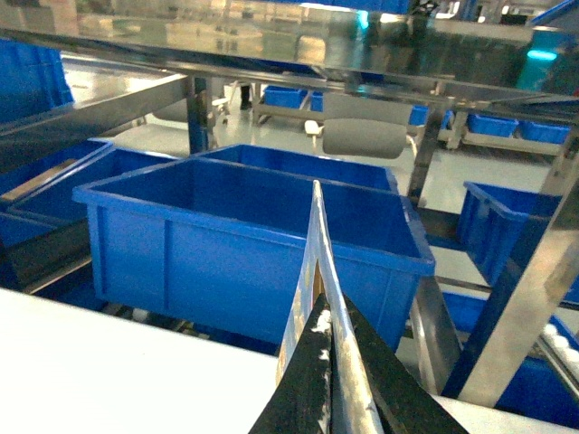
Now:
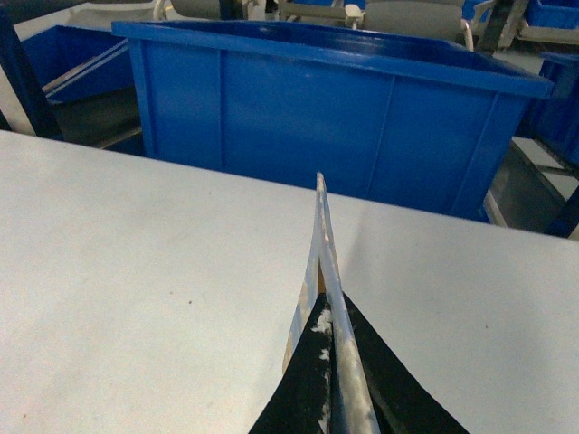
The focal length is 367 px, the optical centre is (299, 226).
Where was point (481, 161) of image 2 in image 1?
[389, 314]
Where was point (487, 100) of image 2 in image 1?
[386, 269]
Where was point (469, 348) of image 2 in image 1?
out of view
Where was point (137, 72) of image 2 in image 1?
[92, 228]
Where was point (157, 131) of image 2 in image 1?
[108, 275]
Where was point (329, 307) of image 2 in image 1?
on the gripper
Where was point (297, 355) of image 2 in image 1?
on the gripper
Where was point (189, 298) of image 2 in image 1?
out of view
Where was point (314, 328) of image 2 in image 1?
on the gripper
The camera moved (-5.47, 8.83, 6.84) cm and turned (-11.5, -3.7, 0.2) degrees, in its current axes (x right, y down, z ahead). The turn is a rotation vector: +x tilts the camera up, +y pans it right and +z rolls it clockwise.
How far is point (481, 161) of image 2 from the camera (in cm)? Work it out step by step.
In image 1: (389, 314)
Lens distortion: small
With the camera's turn undone = (389, 314) rotated by (11.5, 3.7, -0.2) degrees = (412, 239)
Parallax in y = 239 − 161 = 78 px
Pixels from centre = 239 − 226 = 13 px
Depth = (focal length × move down − pixels from centre × move ahead) ÷ parallax = (367 × 8.83 − 13 × 6.84) ÷ 78 = (3240.61 − 88.92) ÷ 78 = 3151.69 ÷ 78 = 40.4 cm
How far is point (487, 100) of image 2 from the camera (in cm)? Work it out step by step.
In image 1: (386, 269)
Lens distortion: small
With the camera's turn undone = (386, 269) rotated by (11.5, 3.7, -0.2) degrees = (411, 195)
Parallax in y = 195 − 100 = 95 px
Pixels from centre = 195 − 226 = -31 px
Depth = (focal length × move down − pixels from centre × move ahead) ÷ parallax = (367 × 8.83 − (-31) × 6.84) ÷ 95 = (3240.61 − (-212.04)) ÷ 95 = 3452.65 ÷ 95 = 36.3 cm
